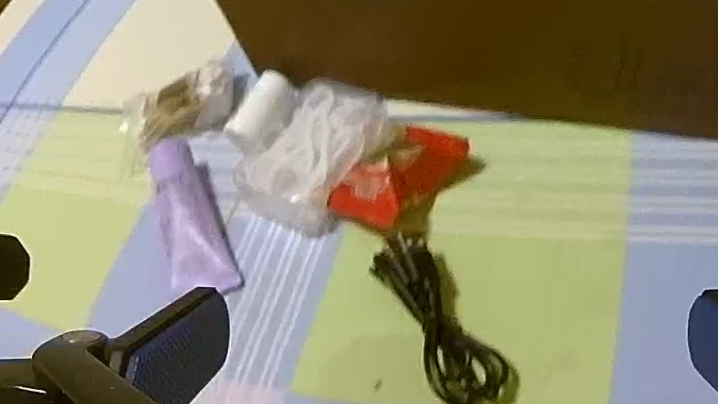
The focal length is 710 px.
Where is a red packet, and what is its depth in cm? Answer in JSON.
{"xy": [384, 186], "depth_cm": 35.1}
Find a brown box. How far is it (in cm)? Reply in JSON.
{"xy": [693, 24], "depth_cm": 30.3}
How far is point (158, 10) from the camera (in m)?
0.56
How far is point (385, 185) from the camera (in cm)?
35.0
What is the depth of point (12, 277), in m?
0.17
